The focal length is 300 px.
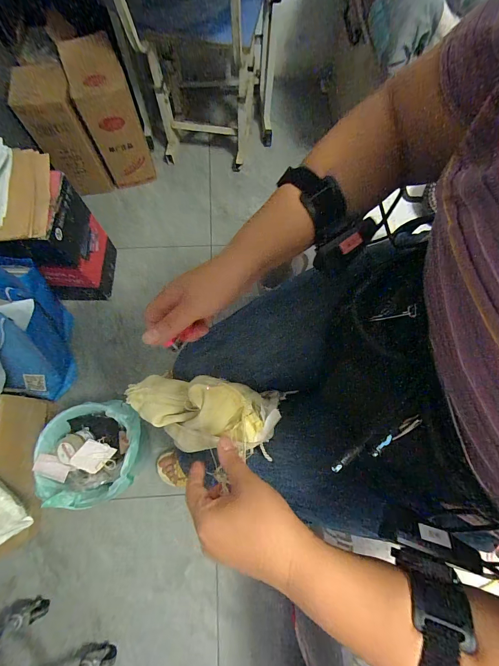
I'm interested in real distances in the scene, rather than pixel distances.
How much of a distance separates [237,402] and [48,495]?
582 millimetres

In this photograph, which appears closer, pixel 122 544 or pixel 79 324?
pixel 122 544

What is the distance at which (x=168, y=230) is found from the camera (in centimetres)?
117.5

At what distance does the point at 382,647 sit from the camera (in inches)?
7.78

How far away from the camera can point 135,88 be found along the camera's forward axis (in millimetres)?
1036

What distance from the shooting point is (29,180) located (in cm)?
74.1

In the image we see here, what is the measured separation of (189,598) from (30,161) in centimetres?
118.6

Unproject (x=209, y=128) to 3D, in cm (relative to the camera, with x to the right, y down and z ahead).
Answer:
(-15.0, -76.4, 113.4)

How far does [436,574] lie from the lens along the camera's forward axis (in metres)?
0.227

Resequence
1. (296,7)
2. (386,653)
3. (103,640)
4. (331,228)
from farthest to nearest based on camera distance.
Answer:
(296,7) > (103,640) > (331,228) > (386,653)

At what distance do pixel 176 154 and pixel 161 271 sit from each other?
49.7 centimetres

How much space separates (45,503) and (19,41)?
1.257 meters

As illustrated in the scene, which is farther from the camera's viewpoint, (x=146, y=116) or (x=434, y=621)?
(x=146, y=116)

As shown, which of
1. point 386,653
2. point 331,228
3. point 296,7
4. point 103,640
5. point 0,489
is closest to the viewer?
point 386,653

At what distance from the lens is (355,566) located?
22.1 centimetres

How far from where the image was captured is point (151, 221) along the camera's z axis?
3.814 ft

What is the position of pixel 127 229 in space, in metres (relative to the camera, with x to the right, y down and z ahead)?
(-0.449, -0.379, 1.119)

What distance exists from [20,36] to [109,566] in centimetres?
151.4

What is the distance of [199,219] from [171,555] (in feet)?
3.653

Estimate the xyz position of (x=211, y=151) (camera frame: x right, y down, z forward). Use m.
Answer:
(-0.157, -0.747, 1.251)

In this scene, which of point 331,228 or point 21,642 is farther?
point 21,642

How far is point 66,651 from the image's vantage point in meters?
0.762

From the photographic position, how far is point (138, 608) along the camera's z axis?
788mm
